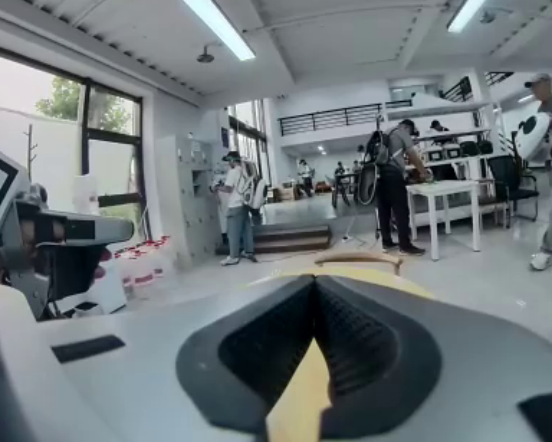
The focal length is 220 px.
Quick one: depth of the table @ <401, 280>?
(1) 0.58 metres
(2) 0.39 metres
(1)
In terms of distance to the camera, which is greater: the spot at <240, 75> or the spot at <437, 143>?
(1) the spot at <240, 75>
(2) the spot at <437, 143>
(1)
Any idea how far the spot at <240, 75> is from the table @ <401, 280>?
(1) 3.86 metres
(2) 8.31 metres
(1)
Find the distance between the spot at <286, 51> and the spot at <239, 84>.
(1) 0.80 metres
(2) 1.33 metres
(2)
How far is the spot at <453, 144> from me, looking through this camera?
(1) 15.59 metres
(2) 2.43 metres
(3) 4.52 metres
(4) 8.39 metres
(2)
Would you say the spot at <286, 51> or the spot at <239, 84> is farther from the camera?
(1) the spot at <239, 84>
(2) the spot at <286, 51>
(1)
